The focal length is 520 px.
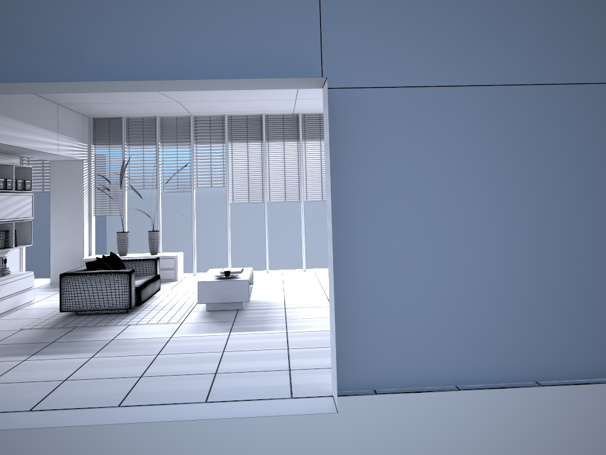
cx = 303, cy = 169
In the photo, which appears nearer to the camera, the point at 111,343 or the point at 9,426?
the point at 9,426

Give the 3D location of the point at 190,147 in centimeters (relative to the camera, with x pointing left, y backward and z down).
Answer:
(219, -1012, -43)

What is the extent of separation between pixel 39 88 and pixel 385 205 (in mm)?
2595

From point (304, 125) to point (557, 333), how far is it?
696 centimetres

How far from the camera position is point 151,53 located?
12.6 feet

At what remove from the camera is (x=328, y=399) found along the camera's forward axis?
3662mm

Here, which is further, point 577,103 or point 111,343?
point 111,343

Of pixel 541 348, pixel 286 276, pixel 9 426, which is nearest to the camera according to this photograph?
pixel 9 426

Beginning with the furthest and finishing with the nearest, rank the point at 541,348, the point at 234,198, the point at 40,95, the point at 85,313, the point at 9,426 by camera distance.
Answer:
the point at 234,198 → the point at 40,95 → the point at 85,313 → the point at 541,348 → the point at 9,426

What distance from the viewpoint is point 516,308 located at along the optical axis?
3.89 m

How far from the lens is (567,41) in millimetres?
4019

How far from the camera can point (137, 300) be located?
6.76 metres

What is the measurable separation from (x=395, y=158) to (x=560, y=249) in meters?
1.42

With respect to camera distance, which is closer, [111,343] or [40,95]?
[111,343]

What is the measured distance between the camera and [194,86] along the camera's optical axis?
3717 millimetres

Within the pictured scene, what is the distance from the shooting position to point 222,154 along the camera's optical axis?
10.1m

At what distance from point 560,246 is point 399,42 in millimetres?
1959

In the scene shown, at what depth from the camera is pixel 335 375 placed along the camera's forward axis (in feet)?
11.6

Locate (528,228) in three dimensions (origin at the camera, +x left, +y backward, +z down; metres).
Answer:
(-1.70, -3.92, 0.45)

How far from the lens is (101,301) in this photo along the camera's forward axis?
6535 mm

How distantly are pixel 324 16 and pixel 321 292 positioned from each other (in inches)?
191

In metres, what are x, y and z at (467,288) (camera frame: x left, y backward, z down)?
(-1.22, -3.87, 0.89)

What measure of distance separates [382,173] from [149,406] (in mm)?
2328
